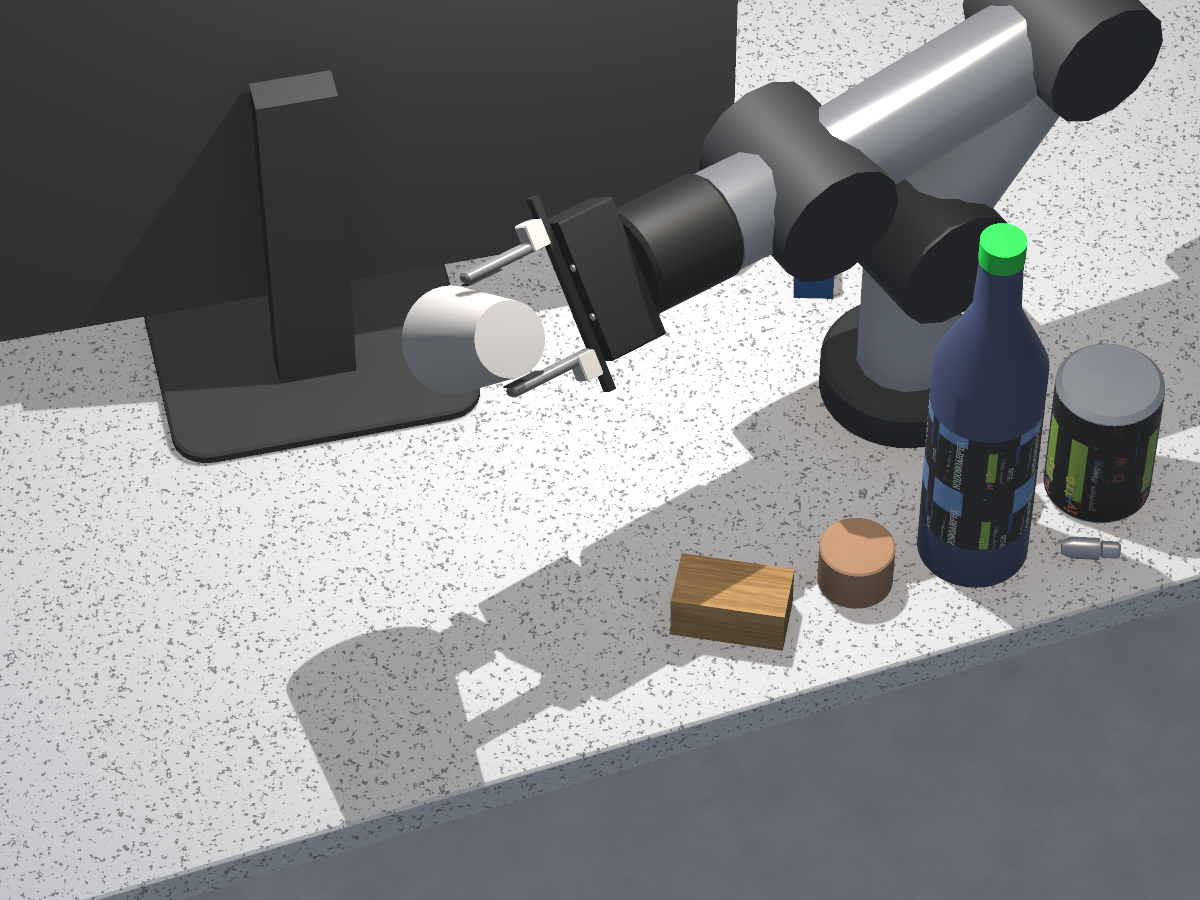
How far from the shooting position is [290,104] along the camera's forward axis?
275.3 cm

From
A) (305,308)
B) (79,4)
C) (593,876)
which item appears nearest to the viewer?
(79,4)

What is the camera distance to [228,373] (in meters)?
2.96

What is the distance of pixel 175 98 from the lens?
9.060 ft

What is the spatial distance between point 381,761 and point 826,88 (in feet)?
2.32

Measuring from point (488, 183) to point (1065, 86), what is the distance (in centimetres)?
41.5

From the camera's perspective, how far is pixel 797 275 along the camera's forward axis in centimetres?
273.5

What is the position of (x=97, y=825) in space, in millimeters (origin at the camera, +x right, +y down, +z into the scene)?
(-326, 244, 2715)

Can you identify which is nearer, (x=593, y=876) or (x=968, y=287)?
(x=968, y=287)

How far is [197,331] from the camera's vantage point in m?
2.99

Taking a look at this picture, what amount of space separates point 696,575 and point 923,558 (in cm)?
16.4

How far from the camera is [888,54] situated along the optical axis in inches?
125.45

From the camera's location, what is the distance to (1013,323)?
2681mm

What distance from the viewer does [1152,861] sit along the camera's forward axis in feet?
12.55

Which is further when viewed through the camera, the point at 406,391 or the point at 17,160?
the point at 406,391

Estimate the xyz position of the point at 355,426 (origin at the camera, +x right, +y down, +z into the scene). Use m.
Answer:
(-0.171, -0.016, 2.927)

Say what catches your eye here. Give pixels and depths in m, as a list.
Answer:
- block [731, 601]: 2.790 m
- monitor [318, 179]: 2.811 m

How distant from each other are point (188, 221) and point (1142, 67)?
65.1 cm
